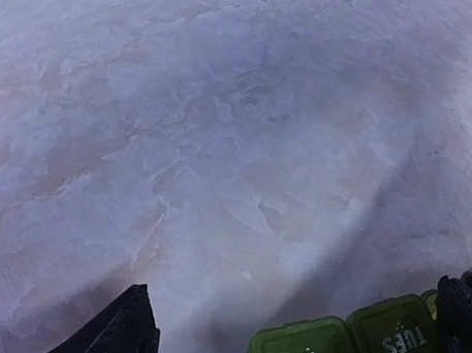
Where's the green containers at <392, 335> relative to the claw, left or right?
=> Right
